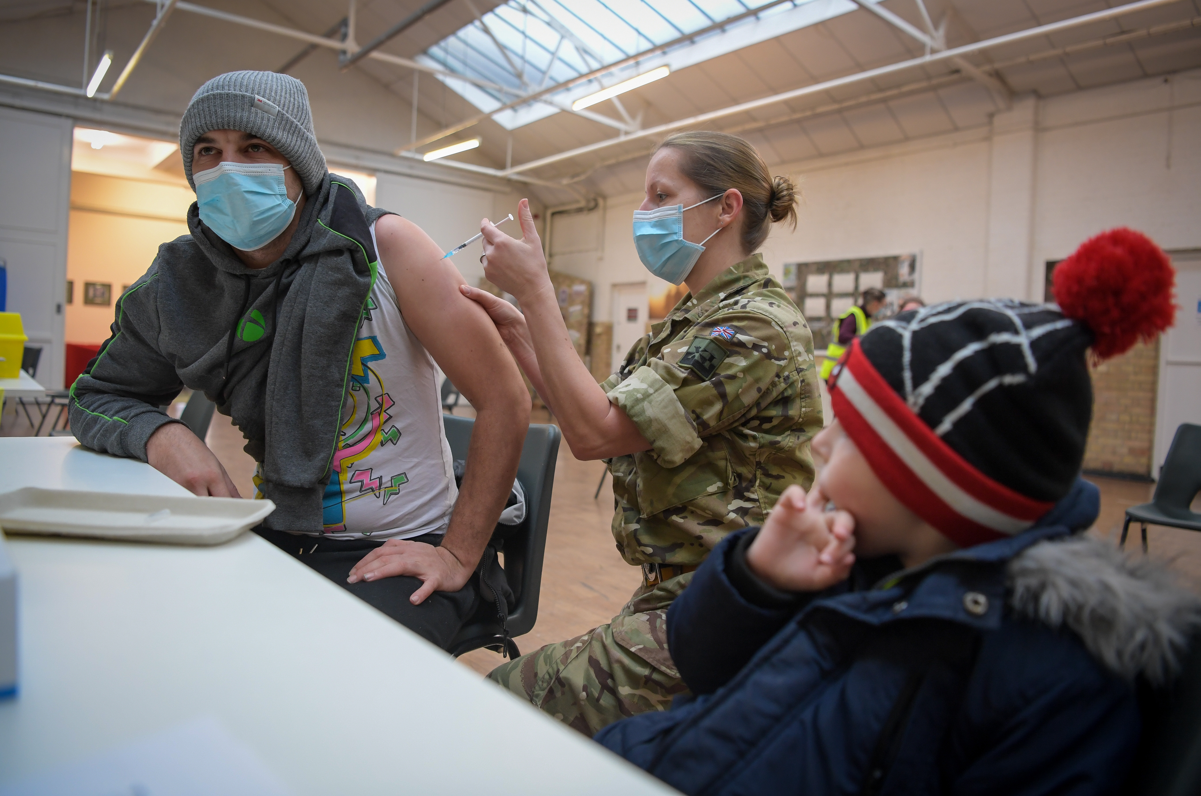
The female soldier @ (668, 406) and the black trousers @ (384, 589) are 44cm apart.
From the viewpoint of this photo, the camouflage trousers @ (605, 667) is 107cm away.
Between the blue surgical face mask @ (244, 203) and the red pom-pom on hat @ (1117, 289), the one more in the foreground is the red pom-pom on hat.
